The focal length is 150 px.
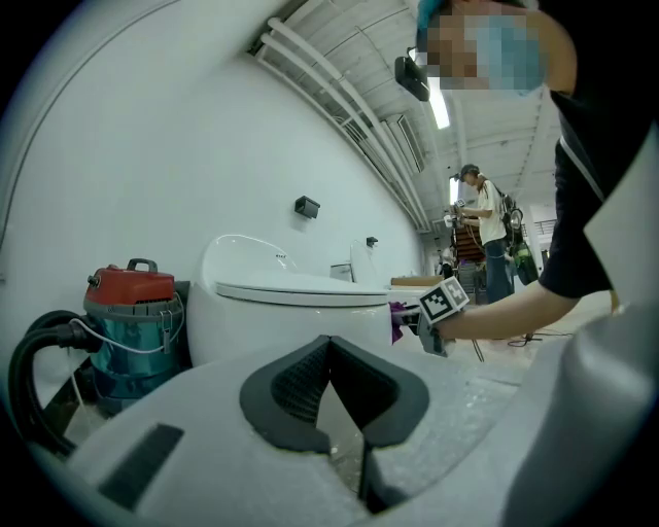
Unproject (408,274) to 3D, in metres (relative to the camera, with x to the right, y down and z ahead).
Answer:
(1.849, 0.297, 3.467)

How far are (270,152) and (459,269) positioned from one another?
5395 mm

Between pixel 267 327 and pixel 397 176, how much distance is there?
10.646 feet

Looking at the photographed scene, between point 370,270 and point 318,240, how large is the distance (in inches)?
19.81

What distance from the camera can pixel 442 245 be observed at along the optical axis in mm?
4907

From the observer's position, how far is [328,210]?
1473 mm

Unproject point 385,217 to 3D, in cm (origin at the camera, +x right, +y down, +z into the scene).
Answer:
(99.2, -79.9, 265.8)

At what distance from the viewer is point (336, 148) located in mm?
1702

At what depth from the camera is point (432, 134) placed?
187.1cm

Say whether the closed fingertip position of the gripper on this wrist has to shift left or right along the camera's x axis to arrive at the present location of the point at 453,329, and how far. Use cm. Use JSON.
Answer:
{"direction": "right", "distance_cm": 24.3}

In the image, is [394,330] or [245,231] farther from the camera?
[245,231]

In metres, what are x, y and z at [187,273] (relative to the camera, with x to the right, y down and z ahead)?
(-0.699, 0.056, 0.604)

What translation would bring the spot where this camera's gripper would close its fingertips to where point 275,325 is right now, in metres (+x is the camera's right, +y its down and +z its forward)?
(-0.078, 0.028, 0.072)

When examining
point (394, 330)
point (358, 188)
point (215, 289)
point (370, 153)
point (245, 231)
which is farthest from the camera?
point (370, 153)

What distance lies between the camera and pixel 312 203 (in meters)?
1.163

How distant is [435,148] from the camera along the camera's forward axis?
2.126m

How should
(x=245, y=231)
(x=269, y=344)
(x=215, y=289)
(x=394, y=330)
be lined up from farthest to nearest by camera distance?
(x=245, y=231) → (x=394, y=330) → (x=215, y=289) → (x=269, y=344)

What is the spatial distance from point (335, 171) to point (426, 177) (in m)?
2.637

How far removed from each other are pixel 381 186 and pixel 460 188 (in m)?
2.105

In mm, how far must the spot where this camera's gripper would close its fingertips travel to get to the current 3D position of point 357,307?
102

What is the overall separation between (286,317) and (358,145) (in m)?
2.690

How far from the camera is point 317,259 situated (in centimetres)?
129.5

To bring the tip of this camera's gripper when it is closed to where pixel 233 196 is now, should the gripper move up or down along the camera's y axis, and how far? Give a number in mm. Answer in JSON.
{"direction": "up", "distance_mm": 450}

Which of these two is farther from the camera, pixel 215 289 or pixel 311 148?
pixel 311 148

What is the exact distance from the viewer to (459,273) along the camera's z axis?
392.5 centimetres

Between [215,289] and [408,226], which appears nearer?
[215,289]

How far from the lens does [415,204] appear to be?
139.56 inches
